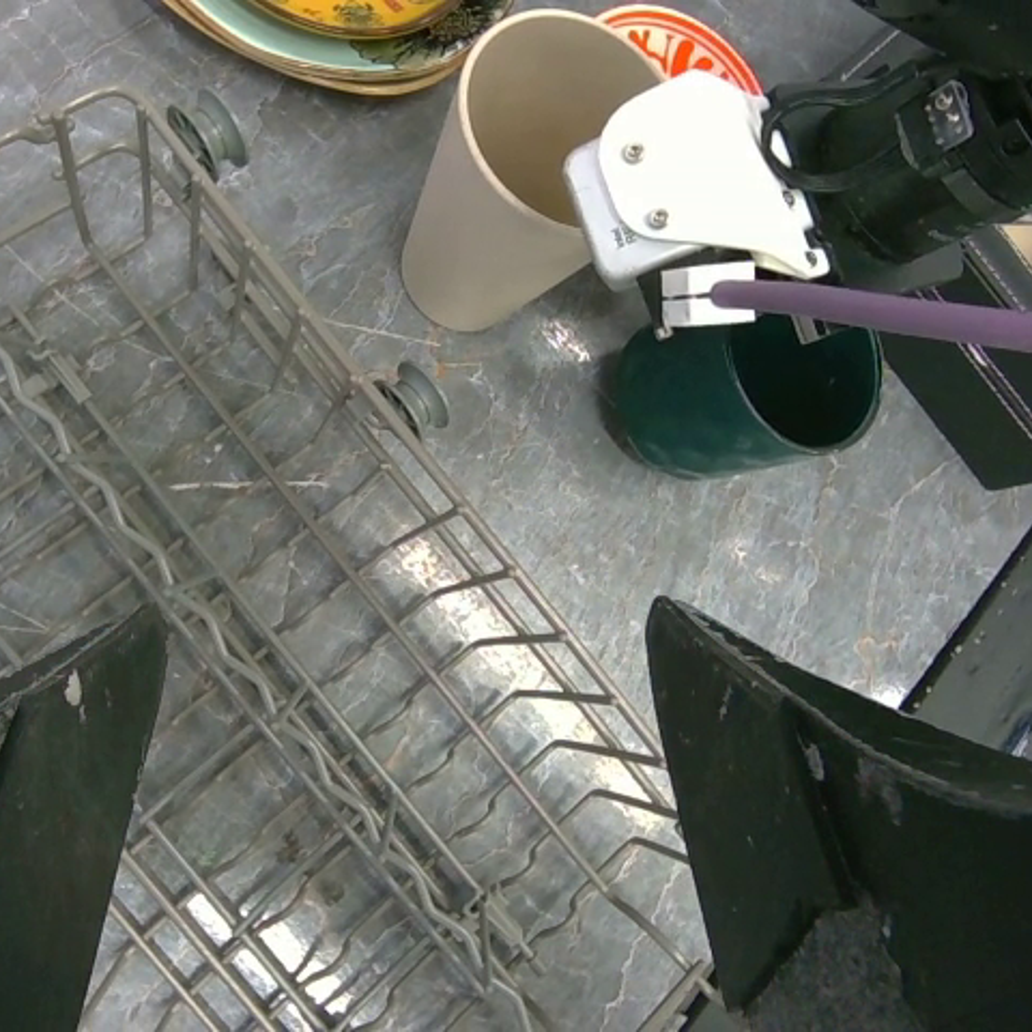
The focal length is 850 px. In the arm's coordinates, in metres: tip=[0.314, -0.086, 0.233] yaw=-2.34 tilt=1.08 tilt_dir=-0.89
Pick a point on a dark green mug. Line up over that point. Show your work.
Dark green mug: at (714, 398)
Going straight down, the gripper lands at: (293, 657)
Gap right in the image: about 0.166 m
Gap up in the image: about 0.105 m
Image right, in the arm's axes = (cos(yaw), sin(yaw)) = (cos(-2.34), sin(-2.34)) = (-0.696, -0.718)
Image up, in the arm's axes = (-sin(yaw), cos(yaw)) = (0.718, -0.696)
Move = gap right * image right + gap up * image up = 0.166 * (-0.696, -0.718) + 0.105 * (0.718, -0.696) = (-0.040, -0.192) m
Target = tip + move = (0.314, -0.086) + (-0.040, -0.192) = (0.274, -0.278) m
Length of the move = sqrt((-0.040)^2 + (-0.192)^2) = 0.196 m
Lined up before the move (within 0.02 m)? 0.196 >= 0.02, so no
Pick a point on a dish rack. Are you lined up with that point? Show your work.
Dish rack: at (31, 398)
Going straight down, the gripper lands at: (293, 657)
Gap right in the image: about -0.107 m
Gap up in the image: about 0.099 m
Image right, in the arm's axes = (cos(yaw), sin(yaw)) = (cos(-2.34), sin(-2.34)) = (-0.696, -0.718)
Image up, in the arm's axes = (-sin(yaw), cos(yaw)) = (0.718, -0.696)
Move = gap right * image right + gap up * image up = -0.107 * (-0.696, -0.718) + 0.099 * (0.718, -0.696) = (0.146, 0.008) m
Target = tip + move = (0.314, -0.086) + (0.146, 0.008) = (0.460, -0.078) m
Length of the move = sqrt(0.146^2 + 0.008^2) = 0.146 m
Lined up (within 0.02 m)? 0.146 >= 0.02, so no
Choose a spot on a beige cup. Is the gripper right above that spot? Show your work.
Beige cup: at (495, 237)
Going straight down, the gripper lands at: (293, 657)
Gap right in the image: about 0.062 m
Gap up in the image: about 0.149 m
Image right, in the arm's axes = (cos(yaw), sin(yaw)) = (cos(-2.34), sin(-2.34)) = (-0.696, -0.718)
Image up, in the arm's axes = (-sin(yaw), cos(yaw)) = (0.718, -0.696)
Move = gap right * image right + gap up * image up = 0.062 * (-0.696, -0.718) + 0.149 * (0.718, -0.696) = (0.064, -0.148) m
Target = tip + move = (0.314, -0.086) + (0.064, -0.148) = (0.378, -0.234) m
Length of the move = sqrt(0.064^2 + (-0.148)^2) = 0.161 m
Lined up (within 0.02 m)? 0.161 >= 0.02, so no
